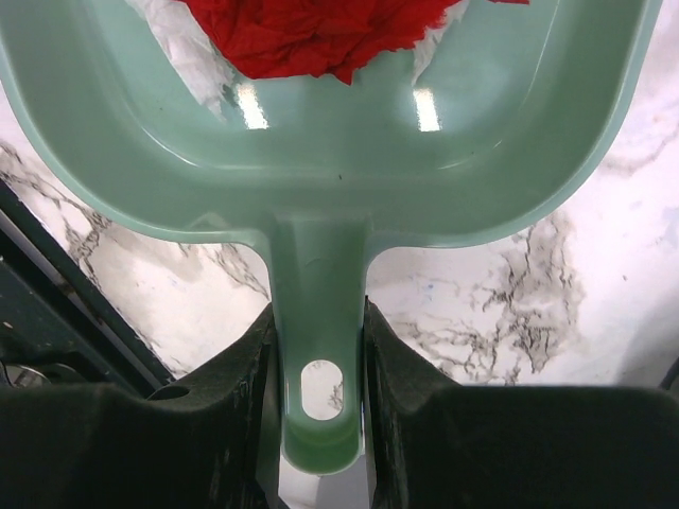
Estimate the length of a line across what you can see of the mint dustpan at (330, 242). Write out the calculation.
True size ≈ 11.9 cm
Opposite edges: (330, 77), (330, 471)
Apparent size = 471 - 77 = 394 px
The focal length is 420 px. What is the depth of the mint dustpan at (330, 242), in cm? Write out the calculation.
Distance = focal length * true size / apparent size = 420 * 11.9 / 394 = 12.7 cm
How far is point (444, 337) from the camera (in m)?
0.208
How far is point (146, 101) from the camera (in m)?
0.123
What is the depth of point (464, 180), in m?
0.124
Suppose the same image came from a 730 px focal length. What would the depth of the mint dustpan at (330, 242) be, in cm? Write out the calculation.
Distance = focal length * true size / apparent size = 730 * 11.9 / 394 = 22.0 cm
